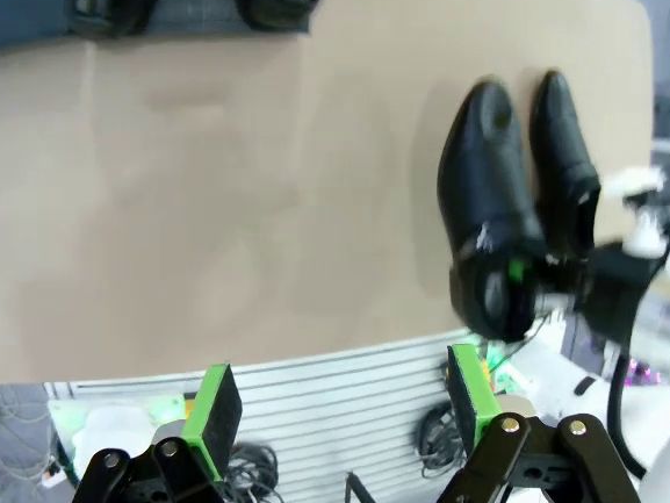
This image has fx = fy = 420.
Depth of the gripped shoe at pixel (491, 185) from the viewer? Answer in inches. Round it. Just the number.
16

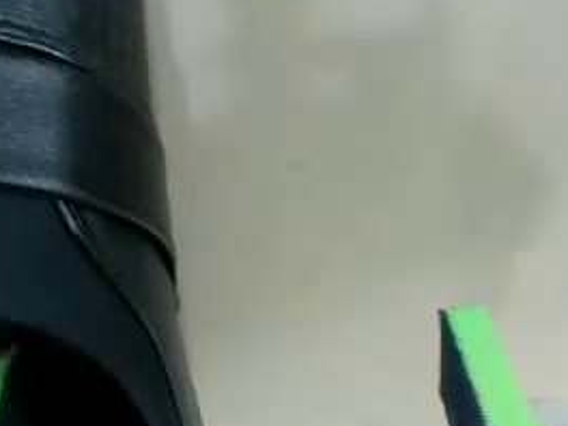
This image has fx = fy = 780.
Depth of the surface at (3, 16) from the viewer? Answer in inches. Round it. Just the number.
5

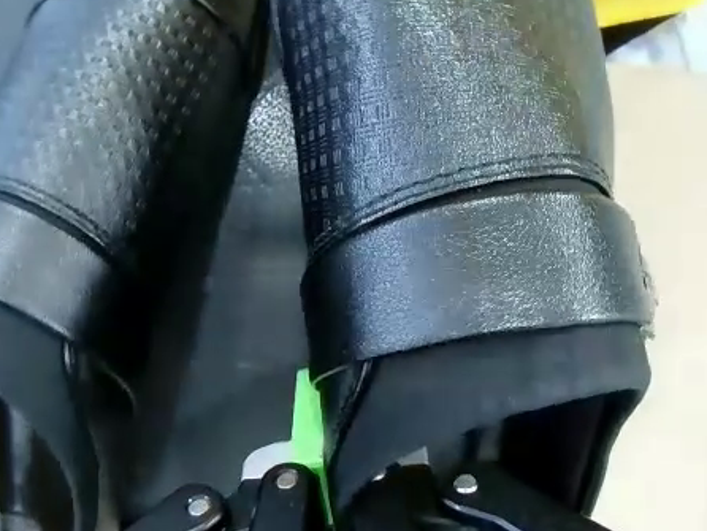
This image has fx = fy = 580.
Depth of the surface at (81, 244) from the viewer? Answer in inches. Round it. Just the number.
5

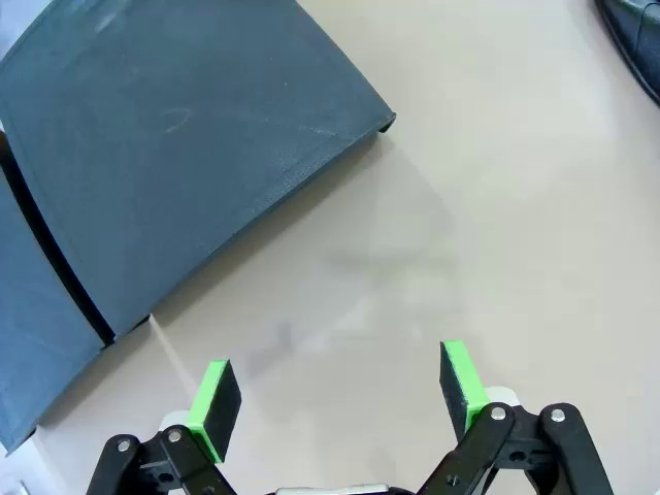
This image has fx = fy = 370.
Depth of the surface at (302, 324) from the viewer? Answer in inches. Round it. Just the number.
10

